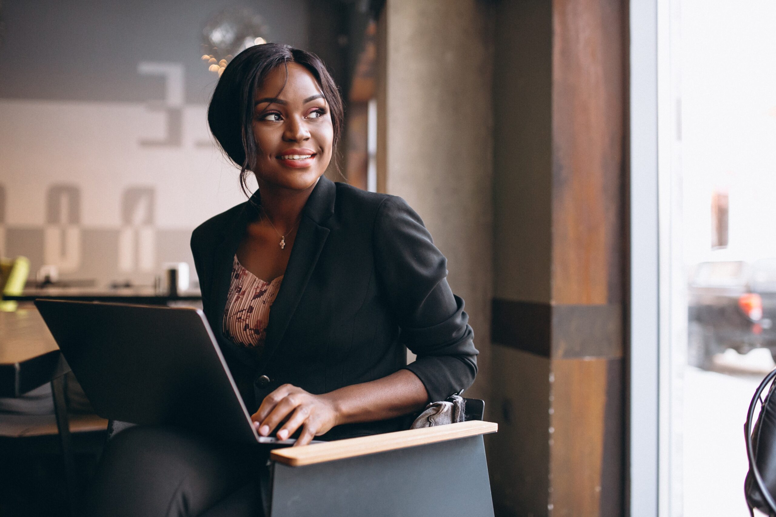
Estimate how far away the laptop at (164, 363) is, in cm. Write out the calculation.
Opposite edges: (35, 301), (292, 443)
Real span ≈ 44.9 cm
Apparent span = sqrt((292 - 35)^2 + (443 - 301)^2) = 294 px
Focal length ≈ 550 px
Depth = focal length * real span / apparent span = 550 * 44.9 / 294 = 84.0 cm
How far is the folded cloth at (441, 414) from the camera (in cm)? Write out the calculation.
Opposite edges: (410, 427), (465, 418)
Real span ≈ 9.7 cm
Apparent span = sqrt((465 - 410)^2 + (427 - 418)^2) = 56 px
Depth = focal length * real span / apparent span = 550 * 9.7 / 56 = 95.3 cm
